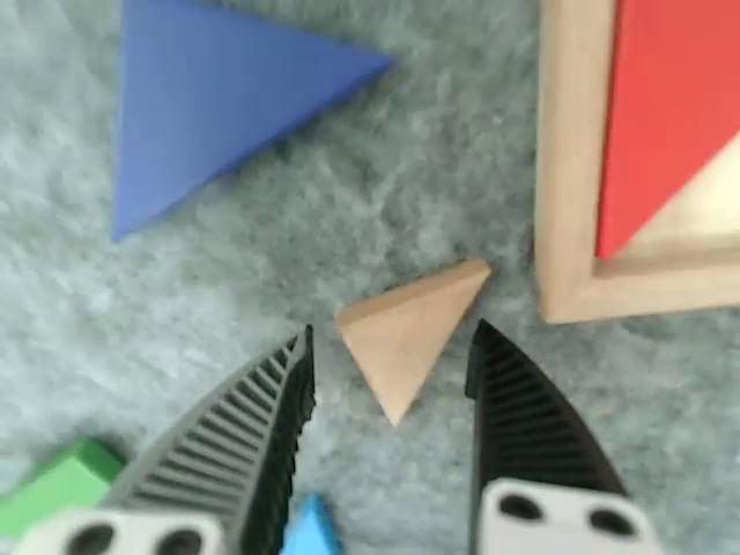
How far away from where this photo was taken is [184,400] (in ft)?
0.43

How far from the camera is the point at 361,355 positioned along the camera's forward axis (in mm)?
112

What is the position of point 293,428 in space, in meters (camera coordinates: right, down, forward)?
(-0.012, 0.030, 0.100)

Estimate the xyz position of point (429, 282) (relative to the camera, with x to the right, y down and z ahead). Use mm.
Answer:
(15, 2, 113)

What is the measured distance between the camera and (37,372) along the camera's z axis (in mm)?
129

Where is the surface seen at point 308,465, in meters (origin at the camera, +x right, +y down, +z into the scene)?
(-0.013, 0.052, 0.141)

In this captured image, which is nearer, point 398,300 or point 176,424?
point 176,424

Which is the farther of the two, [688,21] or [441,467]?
[441,467]

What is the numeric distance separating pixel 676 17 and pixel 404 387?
0.283 ft

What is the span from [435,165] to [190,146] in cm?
4.9

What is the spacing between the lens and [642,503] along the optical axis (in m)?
0.15

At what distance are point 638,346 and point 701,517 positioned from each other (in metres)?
0.07

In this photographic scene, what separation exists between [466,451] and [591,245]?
0.07m

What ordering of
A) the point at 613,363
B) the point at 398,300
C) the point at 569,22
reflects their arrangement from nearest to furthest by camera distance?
the point at 569,22, the point at 398,300, the point at 613,363

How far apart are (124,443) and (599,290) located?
122 mm

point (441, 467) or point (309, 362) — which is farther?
point (441, 467)

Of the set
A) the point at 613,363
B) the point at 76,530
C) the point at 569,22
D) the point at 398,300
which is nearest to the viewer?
the point at 76,530

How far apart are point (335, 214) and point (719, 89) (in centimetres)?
7.5

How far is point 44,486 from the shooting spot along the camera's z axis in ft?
0.43

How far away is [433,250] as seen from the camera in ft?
0.38

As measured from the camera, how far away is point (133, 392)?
131 millimetres

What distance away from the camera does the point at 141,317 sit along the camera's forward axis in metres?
0.12

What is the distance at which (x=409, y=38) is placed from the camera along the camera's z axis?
0.327 feet
